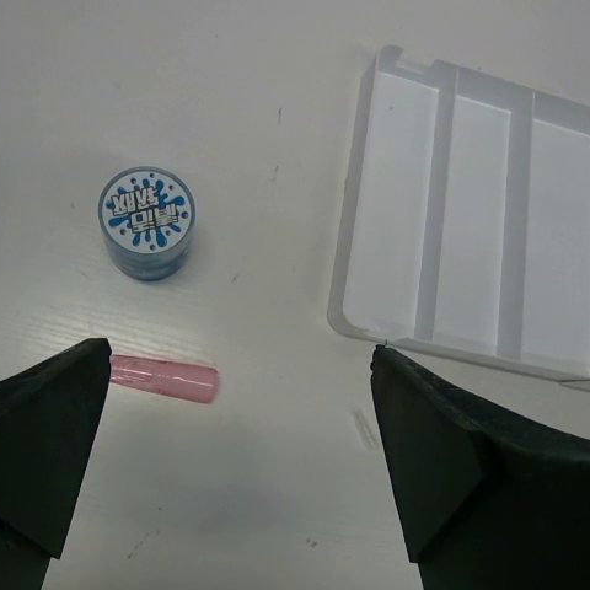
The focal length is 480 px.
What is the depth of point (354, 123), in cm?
44.3
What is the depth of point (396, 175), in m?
0.439
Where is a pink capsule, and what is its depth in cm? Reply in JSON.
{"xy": [165, 377], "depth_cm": 36.1}
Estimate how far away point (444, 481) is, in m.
0.089
